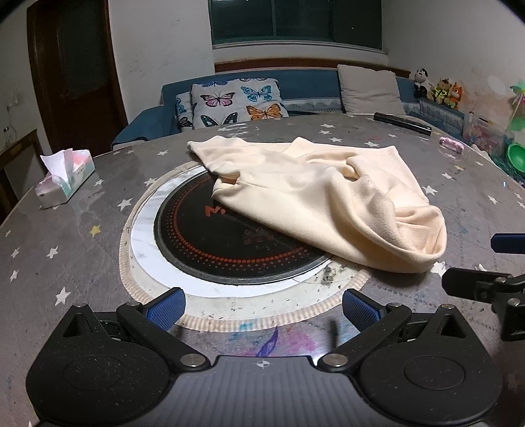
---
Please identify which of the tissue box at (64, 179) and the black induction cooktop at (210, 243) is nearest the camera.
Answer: The black induction cooktop is closest.
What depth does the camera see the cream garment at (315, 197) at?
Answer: 9.8 in, roughly.
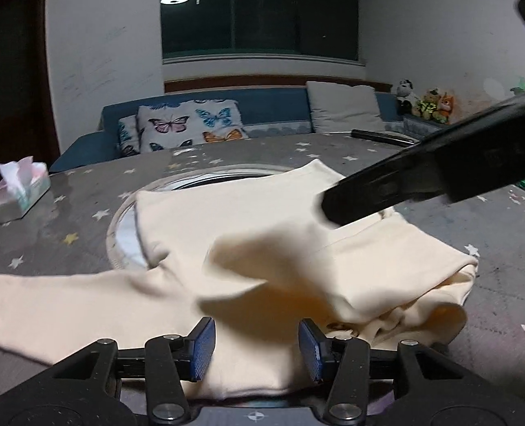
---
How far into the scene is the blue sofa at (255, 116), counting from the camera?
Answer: Roughly 77.0 in.
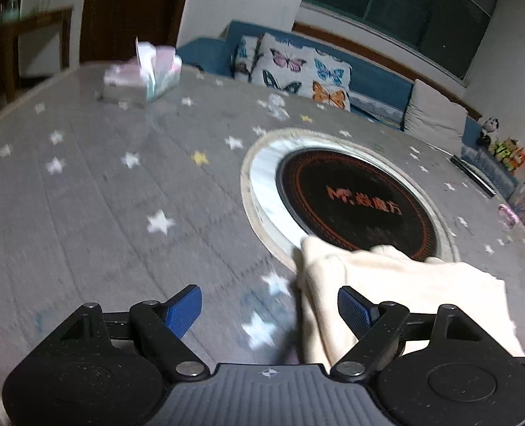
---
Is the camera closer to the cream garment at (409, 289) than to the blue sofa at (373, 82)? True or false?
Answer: True
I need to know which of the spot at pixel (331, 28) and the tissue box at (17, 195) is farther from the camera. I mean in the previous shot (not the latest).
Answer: The spot at pixel (331, 28) lies farther out.
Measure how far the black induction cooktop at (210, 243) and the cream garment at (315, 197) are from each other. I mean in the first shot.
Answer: It's about 4.6 in.
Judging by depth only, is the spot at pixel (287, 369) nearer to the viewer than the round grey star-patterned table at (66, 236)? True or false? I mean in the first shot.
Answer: True
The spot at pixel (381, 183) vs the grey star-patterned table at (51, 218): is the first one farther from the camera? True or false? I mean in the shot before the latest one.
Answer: False
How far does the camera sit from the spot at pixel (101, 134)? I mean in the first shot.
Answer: Depth: 67.7 in.
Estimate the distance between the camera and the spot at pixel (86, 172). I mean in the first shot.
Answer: Approximately 15.1 in.
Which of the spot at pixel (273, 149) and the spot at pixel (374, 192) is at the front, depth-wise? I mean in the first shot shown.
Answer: The spot at pixel (374, 192) is closer.
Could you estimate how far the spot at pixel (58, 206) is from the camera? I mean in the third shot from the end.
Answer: Close to 12.9 in.
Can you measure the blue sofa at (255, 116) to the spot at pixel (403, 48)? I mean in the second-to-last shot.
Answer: It's about 65.6 in.
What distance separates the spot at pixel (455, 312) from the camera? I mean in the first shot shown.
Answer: Roughly 2.9 in.
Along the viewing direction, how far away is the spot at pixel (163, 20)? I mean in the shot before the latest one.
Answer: I'd say 84.9 in.
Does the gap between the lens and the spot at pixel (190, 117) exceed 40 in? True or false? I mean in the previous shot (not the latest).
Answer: True
